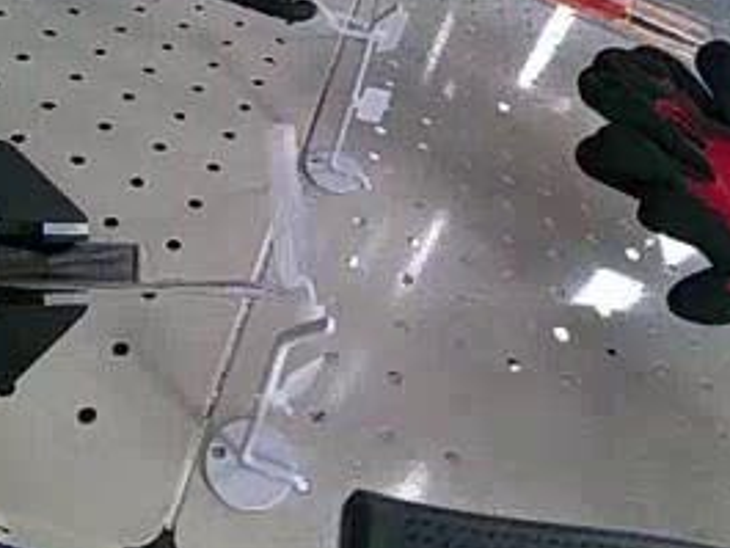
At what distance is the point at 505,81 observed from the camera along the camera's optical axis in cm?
47.8

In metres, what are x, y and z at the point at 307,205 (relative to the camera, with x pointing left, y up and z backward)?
(0.030, 0.036, -0.308)

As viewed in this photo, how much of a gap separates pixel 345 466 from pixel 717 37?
43.0 centimetres

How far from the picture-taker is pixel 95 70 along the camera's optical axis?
0.31 meters

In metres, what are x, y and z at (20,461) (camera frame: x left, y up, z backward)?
(0.111, -0.061, -0.186)

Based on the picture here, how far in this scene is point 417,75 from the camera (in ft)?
1.42

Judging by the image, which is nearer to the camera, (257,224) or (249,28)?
(257,224)

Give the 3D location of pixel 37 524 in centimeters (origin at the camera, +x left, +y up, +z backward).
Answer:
(10.1, -7.8, -17.8)

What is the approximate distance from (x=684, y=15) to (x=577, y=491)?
392 mm

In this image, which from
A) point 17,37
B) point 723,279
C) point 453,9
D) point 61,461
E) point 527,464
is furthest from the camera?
point 453,9

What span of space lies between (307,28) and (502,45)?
0.618 ft

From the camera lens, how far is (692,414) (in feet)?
1.02

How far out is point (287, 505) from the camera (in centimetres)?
20.9

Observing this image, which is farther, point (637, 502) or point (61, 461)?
point (637, 502)

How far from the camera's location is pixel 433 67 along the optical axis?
17.72 inches

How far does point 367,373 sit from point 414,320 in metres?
0.04

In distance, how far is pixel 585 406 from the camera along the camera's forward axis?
0.948ft

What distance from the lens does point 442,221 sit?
0.34m

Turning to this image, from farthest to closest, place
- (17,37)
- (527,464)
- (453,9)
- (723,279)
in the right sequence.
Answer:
(453,9) > (17,37) > (723,279) > (527,464)

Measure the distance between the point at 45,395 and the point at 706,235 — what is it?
0.28 meters

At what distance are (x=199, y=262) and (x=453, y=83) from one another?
266mm

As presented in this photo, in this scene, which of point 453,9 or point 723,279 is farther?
point 453,9

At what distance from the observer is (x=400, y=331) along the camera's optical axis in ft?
0.91
